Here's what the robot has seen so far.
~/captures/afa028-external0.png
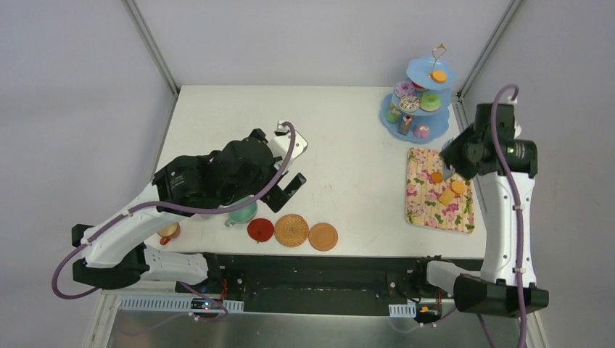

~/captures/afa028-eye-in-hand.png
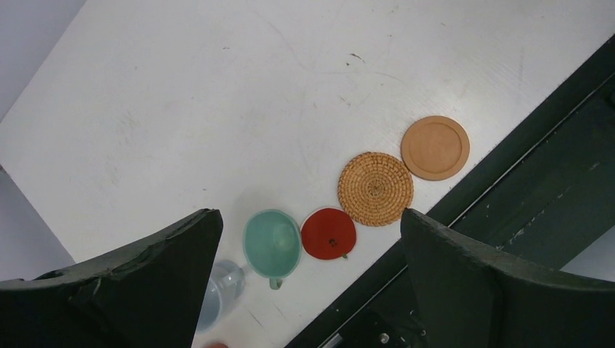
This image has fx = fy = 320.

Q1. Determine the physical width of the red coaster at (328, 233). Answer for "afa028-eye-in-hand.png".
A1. about 8.4 centimeters

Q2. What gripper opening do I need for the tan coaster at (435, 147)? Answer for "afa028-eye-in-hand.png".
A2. about 9.1 centimeters

